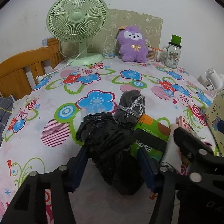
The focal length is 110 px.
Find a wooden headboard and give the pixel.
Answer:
(16, 75)

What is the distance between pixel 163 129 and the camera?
14.3 cm

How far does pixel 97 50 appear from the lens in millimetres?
523

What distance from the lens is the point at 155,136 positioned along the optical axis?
13.4cm

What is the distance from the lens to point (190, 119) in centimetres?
19.6

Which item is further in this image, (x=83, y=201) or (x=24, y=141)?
(x=24, y=141)

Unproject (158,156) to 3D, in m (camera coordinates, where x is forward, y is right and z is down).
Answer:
(0.115, 0.059, 0.054)

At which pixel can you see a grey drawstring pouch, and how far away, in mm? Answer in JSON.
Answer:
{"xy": [128, 107], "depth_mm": 153}

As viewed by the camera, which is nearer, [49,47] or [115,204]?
[115,204]

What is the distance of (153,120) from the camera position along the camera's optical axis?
15.3 centimetres

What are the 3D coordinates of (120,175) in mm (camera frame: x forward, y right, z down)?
(90, 9, 62)

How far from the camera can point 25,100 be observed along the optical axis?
0.228m

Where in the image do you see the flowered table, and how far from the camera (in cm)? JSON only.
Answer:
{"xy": [59, 134], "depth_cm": 16.0}

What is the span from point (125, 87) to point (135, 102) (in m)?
0.129

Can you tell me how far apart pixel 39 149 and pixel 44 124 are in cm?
5.3

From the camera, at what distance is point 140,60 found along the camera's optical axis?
1.445 feet

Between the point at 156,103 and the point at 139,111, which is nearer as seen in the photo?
the point at 139,111

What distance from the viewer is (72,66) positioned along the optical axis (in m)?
0.396

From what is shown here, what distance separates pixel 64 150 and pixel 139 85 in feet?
0.811

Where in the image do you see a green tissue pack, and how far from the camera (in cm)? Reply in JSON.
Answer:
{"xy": [149, 136], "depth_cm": 13.4}

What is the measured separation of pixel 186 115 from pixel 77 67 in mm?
405
